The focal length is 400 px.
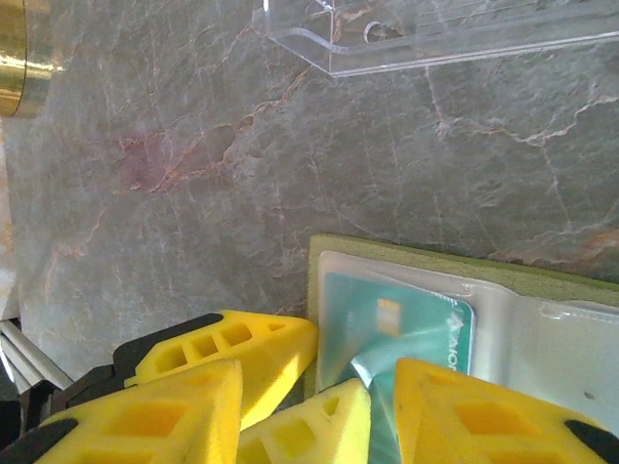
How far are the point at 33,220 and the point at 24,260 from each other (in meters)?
0.063

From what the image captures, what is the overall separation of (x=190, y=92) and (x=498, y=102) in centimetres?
14.7

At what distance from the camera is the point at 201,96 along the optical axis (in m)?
0.191

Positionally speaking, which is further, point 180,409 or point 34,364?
point 34,364

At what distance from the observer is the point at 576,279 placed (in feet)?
0.320

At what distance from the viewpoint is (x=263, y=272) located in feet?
0.575

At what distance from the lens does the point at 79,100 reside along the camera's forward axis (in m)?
0.286

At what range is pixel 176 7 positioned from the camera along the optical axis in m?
0.196

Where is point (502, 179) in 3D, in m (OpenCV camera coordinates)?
(0.052, -0.014, 0.107)

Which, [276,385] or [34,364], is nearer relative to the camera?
[276,385]

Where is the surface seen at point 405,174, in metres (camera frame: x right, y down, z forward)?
(0.030, -0.018, 0.126)

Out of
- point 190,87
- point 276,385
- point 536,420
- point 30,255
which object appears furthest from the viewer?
point 30,255

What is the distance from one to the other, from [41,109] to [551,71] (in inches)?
15.00

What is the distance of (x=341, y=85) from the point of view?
0.138 metres

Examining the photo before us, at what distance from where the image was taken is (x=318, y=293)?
15.3 cm

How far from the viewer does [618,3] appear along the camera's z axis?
0.086 metres

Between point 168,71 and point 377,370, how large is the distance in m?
0.178

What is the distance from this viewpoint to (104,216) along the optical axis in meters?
0.278

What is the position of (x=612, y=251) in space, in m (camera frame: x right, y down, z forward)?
(0.072, 0.005, 0.093)

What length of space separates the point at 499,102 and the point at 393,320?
0.229 ft

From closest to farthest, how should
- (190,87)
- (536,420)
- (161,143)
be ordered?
(536,420) < (190,87) < (161,143)

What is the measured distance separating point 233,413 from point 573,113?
105 mm

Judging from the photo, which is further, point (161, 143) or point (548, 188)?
point (161, 143)
